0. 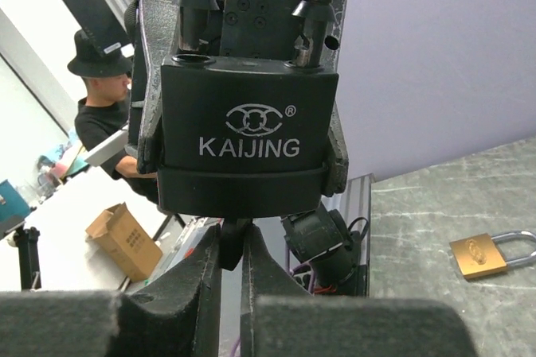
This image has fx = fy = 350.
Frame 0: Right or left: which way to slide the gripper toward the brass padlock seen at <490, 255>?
Right
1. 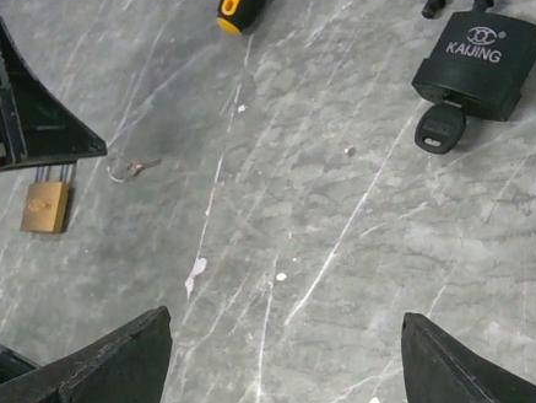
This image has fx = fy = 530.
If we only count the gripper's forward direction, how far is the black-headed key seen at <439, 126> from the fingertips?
16.0 cm
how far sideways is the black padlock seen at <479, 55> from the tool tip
Right: 9.7 cm
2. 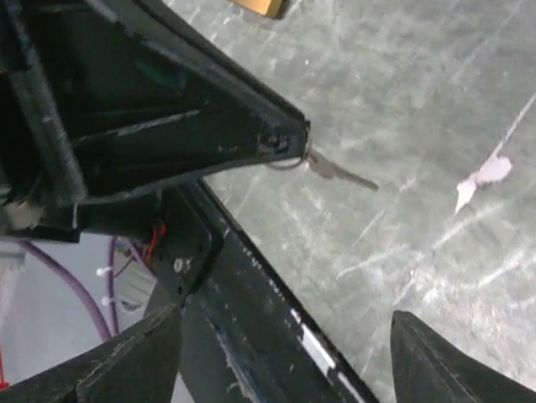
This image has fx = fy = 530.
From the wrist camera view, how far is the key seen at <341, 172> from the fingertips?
17.4 cm
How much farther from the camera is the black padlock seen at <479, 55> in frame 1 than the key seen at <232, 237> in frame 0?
14.5 cm
